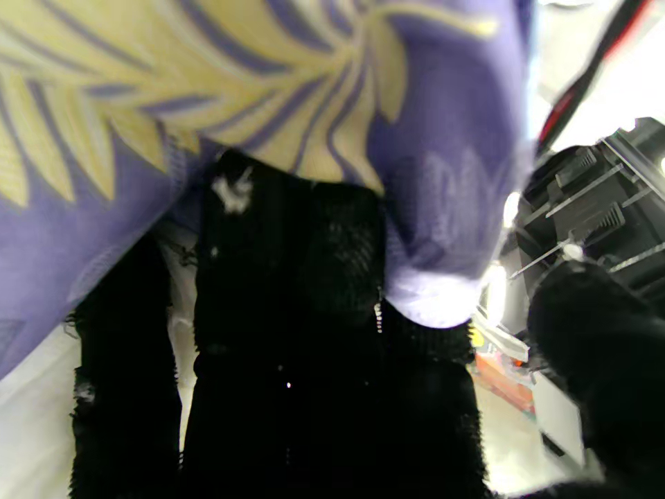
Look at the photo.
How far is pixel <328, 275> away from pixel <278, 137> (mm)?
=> 30 millimetres
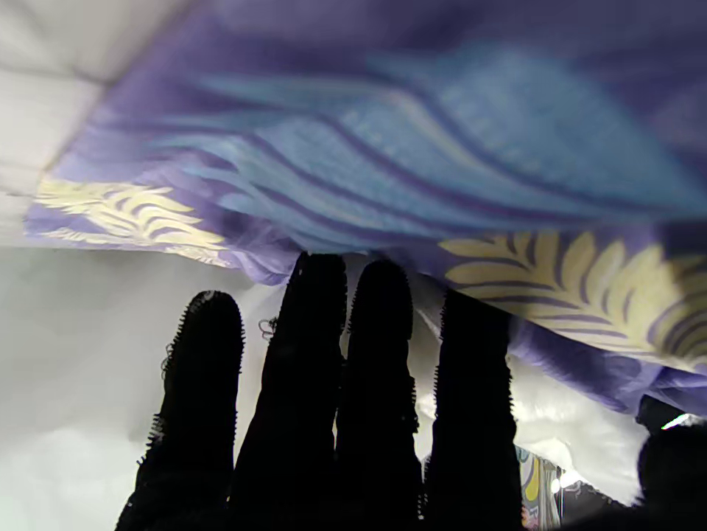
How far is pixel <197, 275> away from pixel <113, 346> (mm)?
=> 166 millimetres
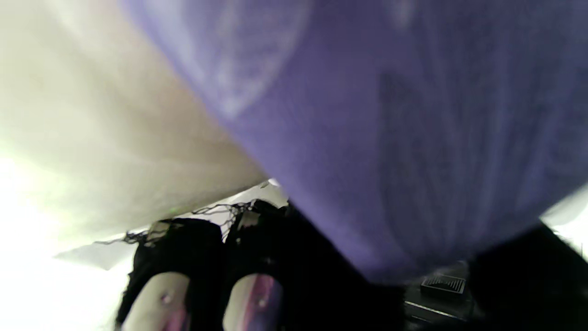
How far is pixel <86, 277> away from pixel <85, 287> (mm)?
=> 22 millimetres
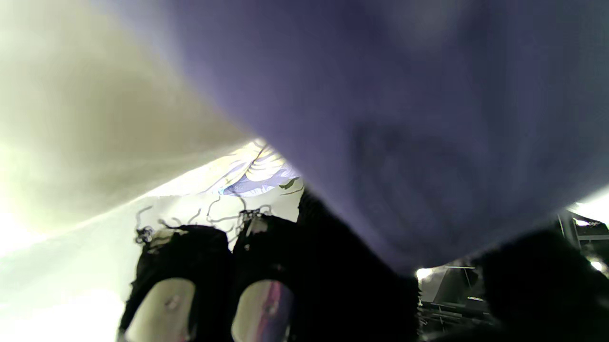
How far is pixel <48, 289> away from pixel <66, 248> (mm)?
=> 74 millimetres
